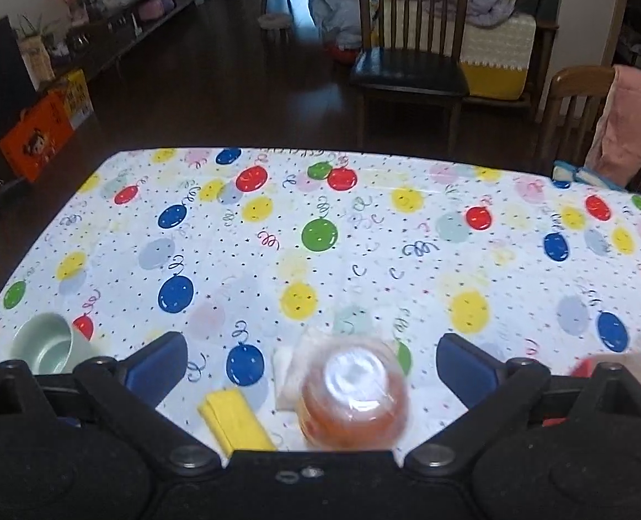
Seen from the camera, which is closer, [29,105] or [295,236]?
[295,236]

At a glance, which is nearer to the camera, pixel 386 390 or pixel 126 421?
pixel 126 421

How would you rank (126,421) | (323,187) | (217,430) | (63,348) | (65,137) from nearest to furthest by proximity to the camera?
(126,421) → (217,430) → (63,348) → (323,187) → (65,137)

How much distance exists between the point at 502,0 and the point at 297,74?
129.0 centimetres

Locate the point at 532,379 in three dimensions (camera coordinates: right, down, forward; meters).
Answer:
(0.050, 0.029, 0.086)

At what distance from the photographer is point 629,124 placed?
749mm

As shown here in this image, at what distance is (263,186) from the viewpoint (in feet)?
1.759

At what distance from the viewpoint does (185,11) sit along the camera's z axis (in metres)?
3.384

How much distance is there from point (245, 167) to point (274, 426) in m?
0.365

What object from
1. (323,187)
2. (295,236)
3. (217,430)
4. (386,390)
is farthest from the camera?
(323,187)

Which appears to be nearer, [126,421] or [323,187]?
[126,421]

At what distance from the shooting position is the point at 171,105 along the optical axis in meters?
2.144

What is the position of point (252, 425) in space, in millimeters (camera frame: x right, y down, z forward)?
(-56, 139, 323)

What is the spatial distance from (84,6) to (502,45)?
9.148 feet

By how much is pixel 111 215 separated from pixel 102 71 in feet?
8.876

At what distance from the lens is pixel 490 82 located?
5.205ft

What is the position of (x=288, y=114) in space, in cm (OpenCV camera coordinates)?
(-15.8, -72.3, 196.2)

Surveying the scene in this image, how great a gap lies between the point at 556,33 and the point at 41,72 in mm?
2745

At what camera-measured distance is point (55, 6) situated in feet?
6.586

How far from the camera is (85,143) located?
1.972 m

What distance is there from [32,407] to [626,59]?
3349 mm

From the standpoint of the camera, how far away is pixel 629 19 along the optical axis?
2.042 m

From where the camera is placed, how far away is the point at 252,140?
1.840m
